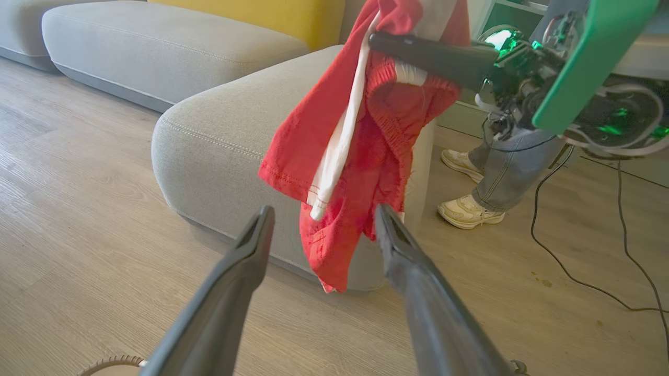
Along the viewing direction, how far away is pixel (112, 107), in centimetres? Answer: It's about 110.1 centimetres away.
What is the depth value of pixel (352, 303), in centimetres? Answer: I'd estimate 61.3 centimetres.
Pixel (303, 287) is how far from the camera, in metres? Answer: Maybe 0.624 metres.
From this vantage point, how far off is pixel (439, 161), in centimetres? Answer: It's about 116.9 centimetres away.
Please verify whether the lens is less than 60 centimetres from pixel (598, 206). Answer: no
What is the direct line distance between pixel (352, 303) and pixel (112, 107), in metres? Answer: My estimate is 1.290 metres.
